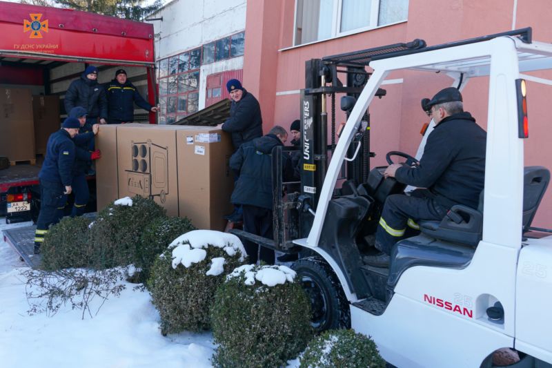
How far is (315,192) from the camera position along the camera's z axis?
13.3 ft

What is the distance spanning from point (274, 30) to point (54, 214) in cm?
433

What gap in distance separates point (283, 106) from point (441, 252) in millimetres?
5159

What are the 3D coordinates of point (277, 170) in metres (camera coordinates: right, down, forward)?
(0.01, -0.13, 4.41)

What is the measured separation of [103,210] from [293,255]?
2.24 metres

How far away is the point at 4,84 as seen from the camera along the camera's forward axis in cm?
1012

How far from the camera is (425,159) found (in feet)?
9.52

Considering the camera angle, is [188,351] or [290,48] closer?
[188,351]

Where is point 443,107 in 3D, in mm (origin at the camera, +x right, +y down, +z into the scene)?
(1089, -499, 3027)

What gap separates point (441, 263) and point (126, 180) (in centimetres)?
504

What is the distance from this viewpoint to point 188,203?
5.79 m

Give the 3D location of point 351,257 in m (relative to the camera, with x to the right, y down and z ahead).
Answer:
(0.57, 0.56, 3.50)

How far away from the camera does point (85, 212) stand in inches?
296

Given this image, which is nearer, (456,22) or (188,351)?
(188,351)

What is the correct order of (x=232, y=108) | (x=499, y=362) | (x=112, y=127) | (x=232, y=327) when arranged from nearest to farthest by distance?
1. (x=499, y=362)
2. (x=232, y=327)
3. (x=232, y=108)
4. (x=112, y=127)

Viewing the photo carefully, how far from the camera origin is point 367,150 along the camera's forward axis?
426cm

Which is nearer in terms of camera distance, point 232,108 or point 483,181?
point 483,181

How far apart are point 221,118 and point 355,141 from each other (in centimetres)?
422

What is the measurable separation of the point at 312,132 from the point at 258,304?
1595mm

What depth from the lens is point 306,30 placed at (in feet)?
24.6

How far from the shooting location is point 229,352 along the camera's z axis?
3111 mm

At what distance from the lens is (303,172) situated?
13.5 feet

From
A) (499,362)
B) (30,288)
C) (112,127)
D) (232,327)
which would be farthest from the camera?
(112,127)
